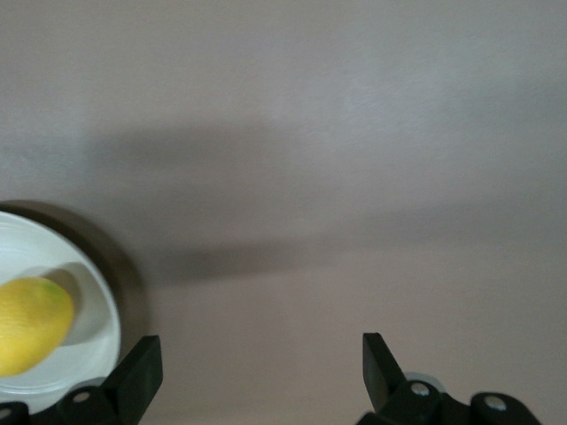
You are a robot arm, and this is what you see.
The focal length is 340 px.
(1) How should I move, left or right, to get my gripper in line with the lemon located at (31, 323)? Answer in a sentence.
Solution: With respect to the fingers, the lemon located at (31, 323) is located on the left.
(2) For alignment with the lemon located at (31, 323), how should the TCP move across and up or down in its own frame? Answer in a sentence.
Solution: In the gripper frame, pointing the fingers straight at the lemon located at (31, 323) calls for a shift of 0.178 m left and 0.033 m down.
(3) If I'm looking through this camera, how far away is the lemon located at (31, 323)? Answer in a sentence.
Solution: In camera coordinates, the lemon located at (31, 323) has a depth of 0.254 m.
